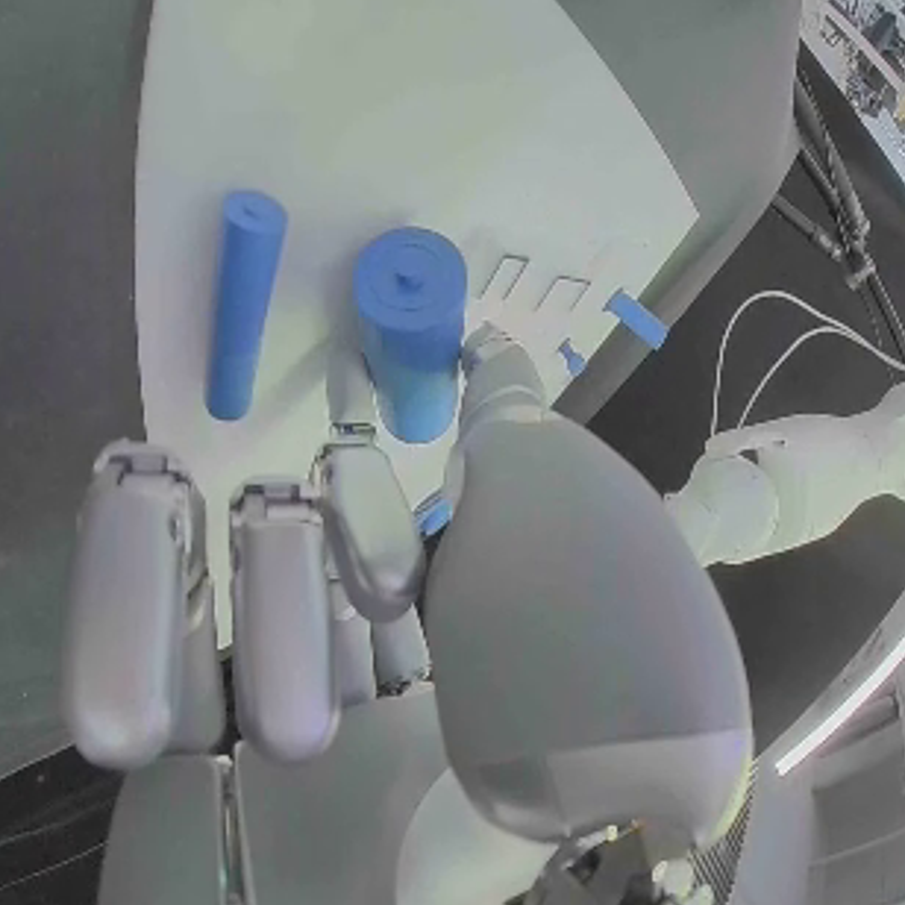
Q: What size is the slim blue cylinder along its longest edge?
A: Probably 47 mm.
